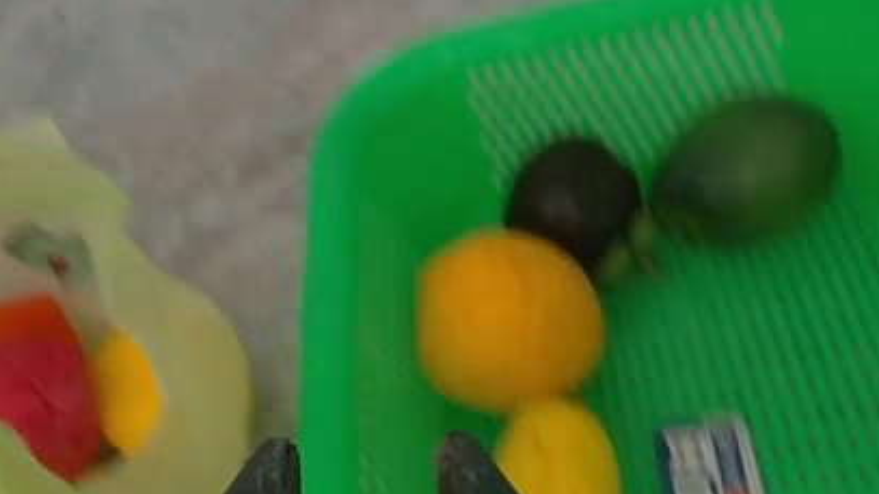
<question>When adding a border on one side to centre the dark green fruit at <741, 180>, which side is left without a border, left or right?</question>
<answer>Left.</answer>
<question>Pushing the dark green fruit at <741, 180> leftward: does that bring it nearer the image centre?</question>
<answer>Yes.</answer>
